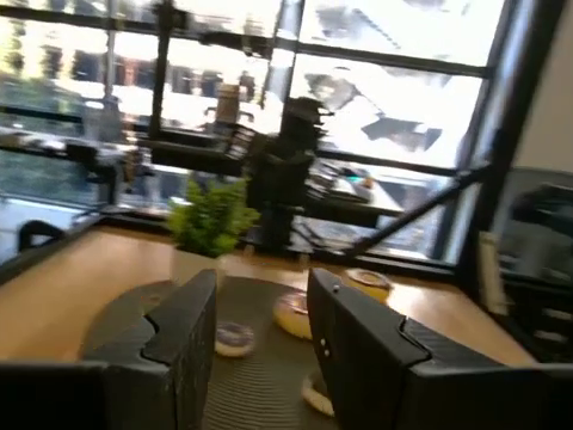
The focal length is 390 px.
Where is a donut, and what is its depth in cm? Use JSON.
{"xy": [291, 314], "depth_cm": 48.4}
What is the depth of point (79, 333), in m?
0.43
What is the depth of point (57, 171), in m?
3.55
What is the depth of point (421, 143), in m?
2.80
